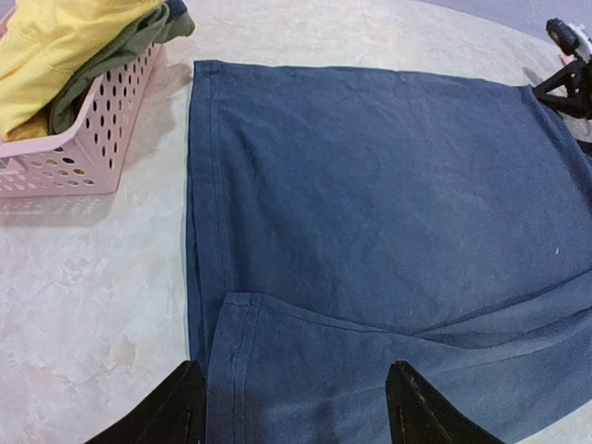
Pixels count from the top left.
Prompt: Find: distance between gripper tips and the navy cloth at (405,213). (in inches)
Response: 6.8 in

Prompt: alignment move for the basket at (79,161), in inches?
Response: Left 5.5 in / up 1.9 in

Prompt: What's the along-axis gap between the gripper tips and the basket at (79,161), in inches?
Response: 4.2 in

